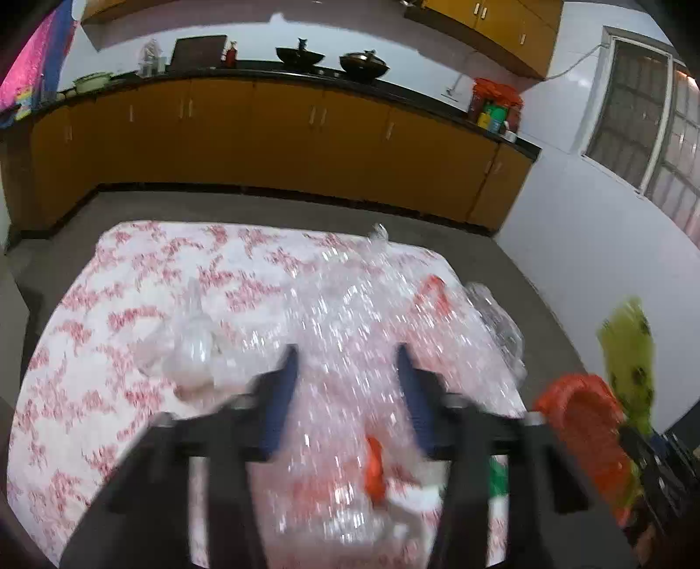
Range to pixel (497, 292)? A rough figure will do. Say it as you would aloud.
four feet
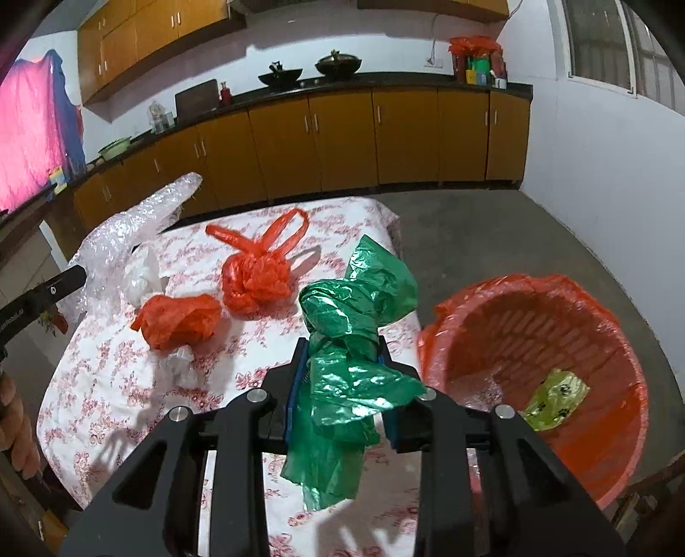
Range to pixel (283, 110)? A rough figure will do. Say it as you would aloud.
four feet
